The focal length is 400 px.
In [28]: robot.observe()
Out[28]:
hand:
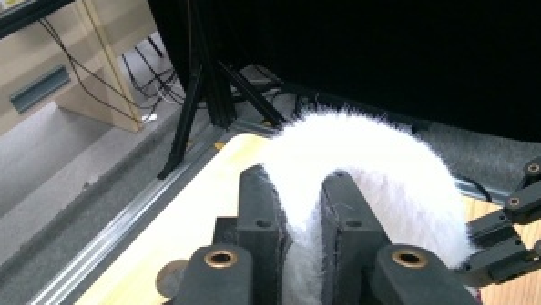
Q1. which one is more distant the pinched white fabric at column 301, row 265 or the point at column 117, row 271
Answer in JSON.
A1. {"answer": "point at column 117, row 271"}

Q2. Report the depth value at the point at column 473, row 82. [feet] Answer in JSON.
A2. {"answer_ft": 4}

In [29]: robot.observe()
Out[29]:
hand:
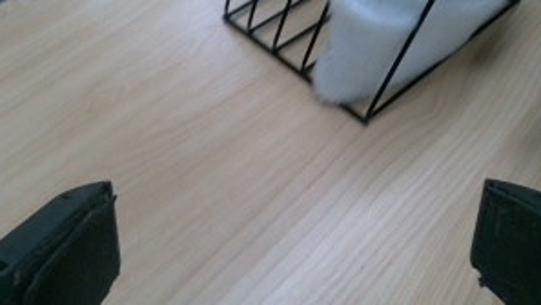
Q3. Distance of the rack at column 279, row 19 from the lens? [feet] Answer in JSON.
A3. {"answer_ft": 1}

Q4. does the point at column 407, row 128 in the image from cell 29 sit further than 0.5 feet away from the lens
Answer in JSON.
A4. {"answer": true}

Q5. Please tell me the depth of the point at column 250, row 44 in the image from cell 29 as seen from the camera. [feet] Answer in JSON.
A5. {"answer_ft": 1}

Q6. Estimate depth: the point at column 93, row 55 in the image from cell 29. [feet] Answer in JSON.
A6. {"answer_ft": 1}

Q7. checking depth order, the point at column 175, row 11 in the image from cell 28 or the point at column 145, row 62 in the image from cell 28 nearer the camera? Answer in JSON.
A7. {"answer": "point at column 175, row 11 in the image from cell 28"}

